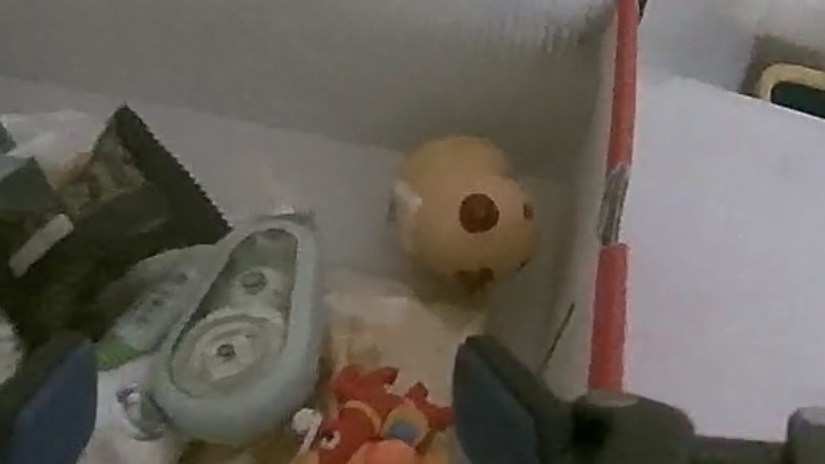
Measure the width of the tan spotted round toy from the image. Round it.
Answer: Approx. 4 cm
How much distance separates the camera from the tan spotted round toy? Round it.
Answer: Approx. 32 cm
